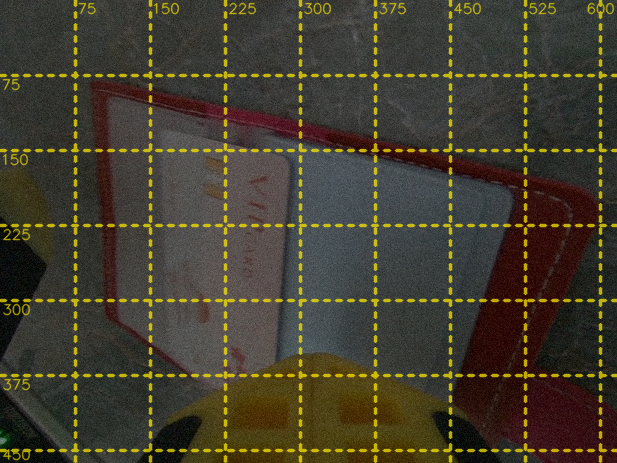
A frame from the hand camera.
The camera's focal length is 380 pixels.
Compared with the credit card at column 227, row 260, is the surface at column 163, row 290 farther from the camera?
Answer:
Yep
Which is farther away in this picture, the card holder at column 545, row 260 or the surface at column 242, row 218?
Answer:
surface at column 242, row 218
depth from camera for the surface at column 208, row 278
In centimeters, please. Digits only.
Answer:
13
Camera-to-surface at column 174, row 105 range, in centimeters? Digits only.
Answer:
12
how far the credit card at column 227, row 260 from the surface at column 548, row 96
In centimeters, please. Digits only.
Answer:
10
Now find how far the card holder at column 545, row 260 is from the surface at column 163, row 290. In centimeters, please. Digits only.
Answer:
13
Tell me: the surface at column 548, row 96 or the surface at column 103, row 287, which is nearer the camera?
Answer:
surface at column 548, row 96
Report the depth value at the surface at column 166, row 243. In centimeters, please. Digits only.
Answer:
14
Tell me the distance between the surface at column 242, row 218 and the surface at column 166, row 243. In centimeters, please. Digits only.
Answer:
4
